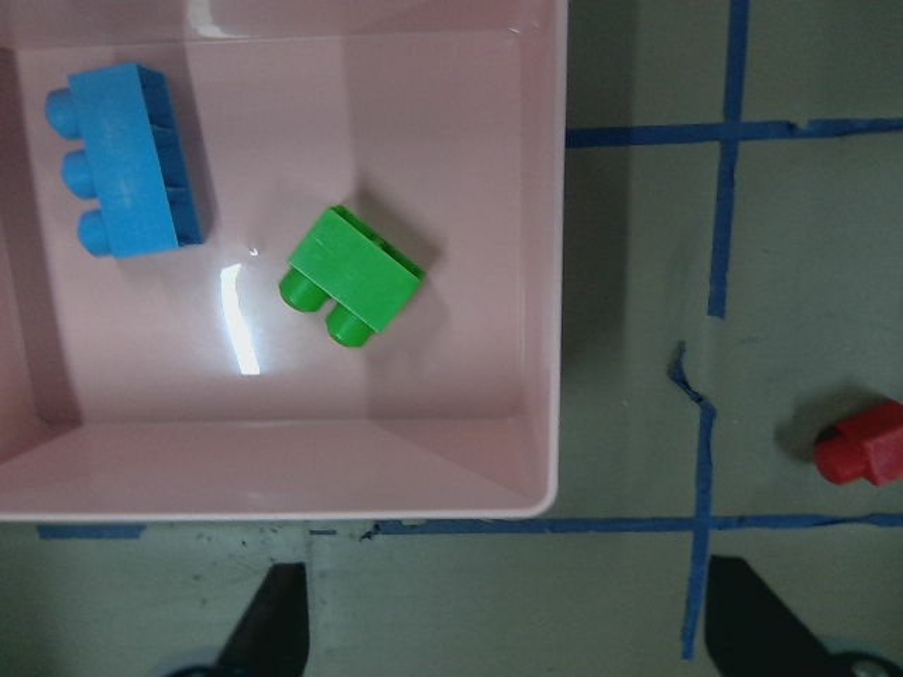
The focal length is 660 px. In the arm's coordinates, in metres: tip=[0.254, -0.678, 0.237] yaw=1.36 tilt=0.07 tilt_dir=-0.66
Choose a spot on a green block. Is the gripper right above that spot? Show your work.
Green block: pixel (353, 277)
Spot straight below the gripper: (487, 366)
Offset right in the picture: about -0.070 m
Offset up in the picture: about 0.058 m
Picture right, in the arm's axes = (cos(yaw), sin(yaw)) = (cos(1.36), sin(1.36)) = (0.209, 0.978)
Picture up, in the arm's axes = (-sin(yaw), cos(yaw)) = (-0.978, 0.209)
Move = offset right * picture right + offset up * picture up = -0.070 * (0.209, 0.978) + 0.058 * (-0.978, 0.209) = (-0.071, -0.056) m
Target = tip + move = (0.254, -0.678) + (-0.071, -0.056) = (0.183, -0.734) m
Length of the move = sqrt((-0.071)^2 + (-0.056)^2) = 0.090 m
Lined up (within 0.02 m)? 0.090 >= 0.02, so no
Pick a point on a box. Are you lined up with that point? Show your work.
Box: pixel (553, 282)
Spot straight below the gripper: (487, 366)
Offset right in the picture: about 0.027 m
Offset up in the picture: about 0.058 m
Picture right, in the arm's axes = (cos(yaw), sin(yaw)) = (cos(1.36), sin(1.36)) = (0.209, 0.978)
Picture up, in the arm's axes = (-sin(yaw), cos(yaw)) = (-0.978, 0.209)
Move = offset right * picture right + offset up * picture up = 0.027 * (0.209, 0.978) + 0.058 * (-0.978, 0.209) = (-0.051, 0.039) m
Target = tip + move = (0.254, -0.678) + (-0.051, 0.039) = (0.203, -0.639) m
Length of the move = sqrt((-0.051)^2 + 0.039^2) = 0.064 m
Lined up (within 0.02 m)? 0.064 >= 0.02, so no
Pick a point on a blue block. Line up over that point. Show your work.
Blue block: pixel (129, 157)
Spot straight below the gripper: (487, 366)
Offset right in the picture: about -0.183 m
Offset up in the picture: about 0.122 m
Picture right, in the arm's axes = (cos(yaw), sin(yaw)) = (cos(1.36), sin(1.36)) = (0.209, 0.978)
Picture up, in the arm's axes = (-sin(yaw), cos(yaw)) = (-0.978, 0.209)
Move = offset right * picture right + offset up * picture up = -0.183 * (0.209, 0.978) + 0.122 * (-0.978, 0.209) = (-0.158, -0.153) m
Target = tip + move = (0.254, -0.678) + (-0.158, -0.153) = (0.096, -0.831) m
Length of the move = sqrt((-0.158)^2 + (-0.153)^2) = 0.220 m
Already lined up (within 0.02 m)? 0.220 >= 0.02, so no
